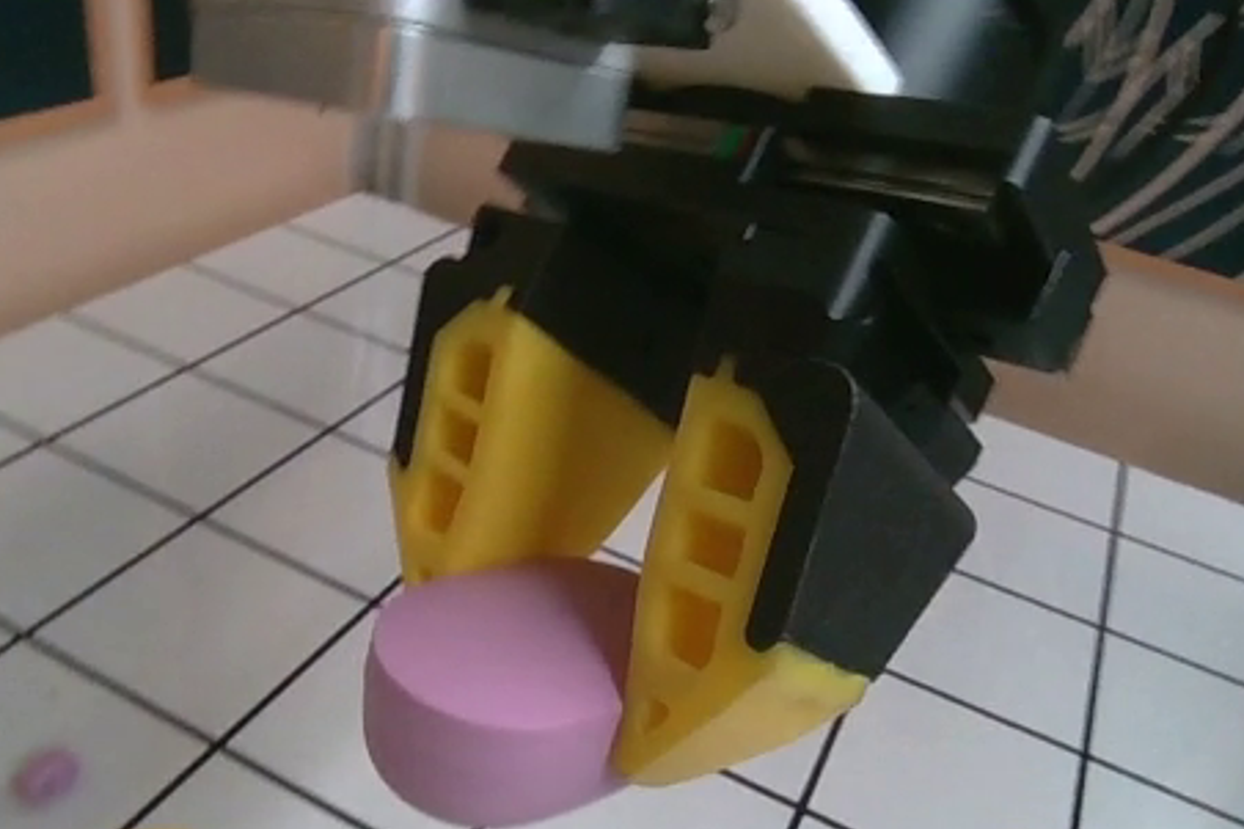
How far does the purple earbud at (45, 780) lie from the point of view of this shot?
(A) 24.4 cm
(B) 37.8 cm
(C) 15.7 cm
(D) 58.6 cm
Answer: B
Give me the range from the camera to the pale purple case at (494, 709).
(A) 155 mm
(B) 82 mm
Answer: A
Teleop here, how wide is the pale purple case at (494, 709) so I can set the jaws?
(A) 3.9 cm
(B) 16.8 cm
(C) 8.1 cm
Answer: A
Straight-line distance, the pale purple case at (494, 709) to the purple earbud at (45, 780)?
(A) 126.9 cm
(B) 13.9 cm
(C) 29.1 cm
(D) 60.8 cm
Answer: C
